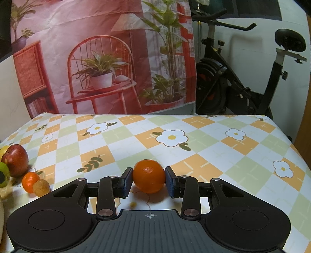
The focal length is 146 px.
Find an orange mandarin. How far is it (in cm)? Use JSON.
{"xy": [149, 176], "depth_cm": 13.1}
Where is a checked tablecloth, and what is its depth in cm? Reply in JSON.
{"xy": [194, 148], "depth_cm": 22.4}
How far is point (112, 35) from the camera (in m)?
0.694
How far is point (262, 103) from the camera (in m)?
0.672
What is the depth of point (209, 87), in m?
1.054
